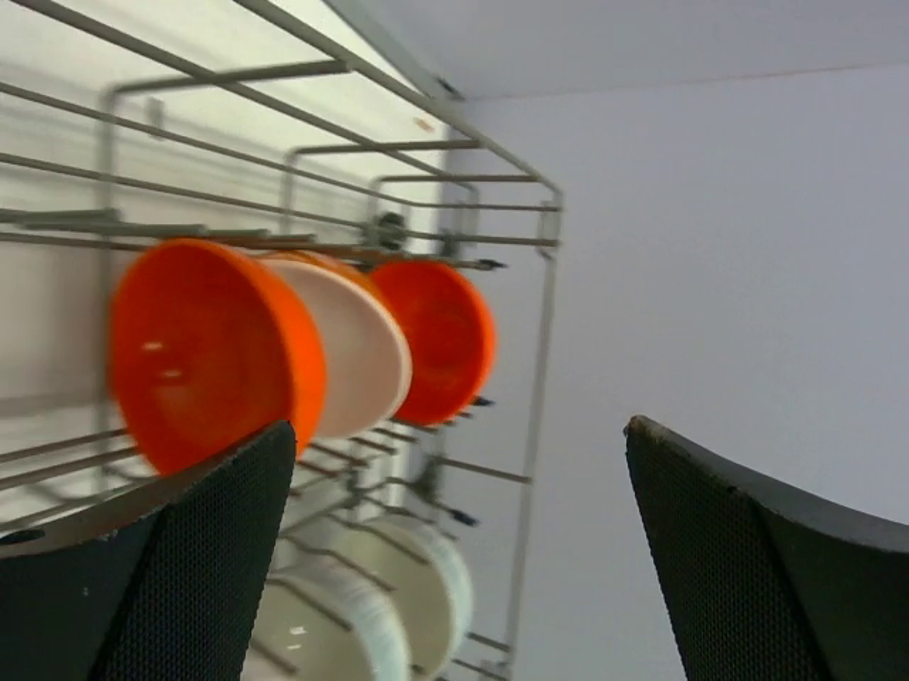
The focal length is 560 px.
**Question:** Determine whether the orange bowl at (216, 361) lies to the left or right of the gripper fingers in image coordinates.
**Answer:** Left

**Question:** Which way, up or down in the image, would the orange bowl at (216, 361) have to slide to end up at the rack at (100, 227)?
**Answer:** Up

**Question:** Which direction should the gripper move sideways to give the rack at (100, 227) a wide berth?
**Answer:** Right

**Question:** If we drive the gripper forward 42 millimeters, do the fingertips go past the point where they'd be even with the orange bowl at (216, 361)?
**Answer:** No

